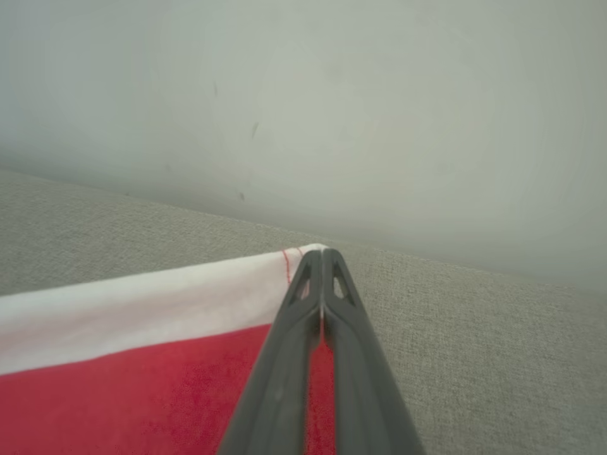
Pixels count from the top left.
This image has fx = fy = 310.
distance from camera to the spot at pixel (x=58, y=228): 9 in
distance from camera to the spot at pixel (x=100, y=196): 10 in
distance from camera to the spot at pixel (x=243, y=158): 14 in
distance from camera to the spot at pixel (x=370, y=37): 9 in
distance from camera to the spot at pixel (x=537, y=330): 6 in
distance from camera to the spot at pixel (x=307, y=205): 14 in
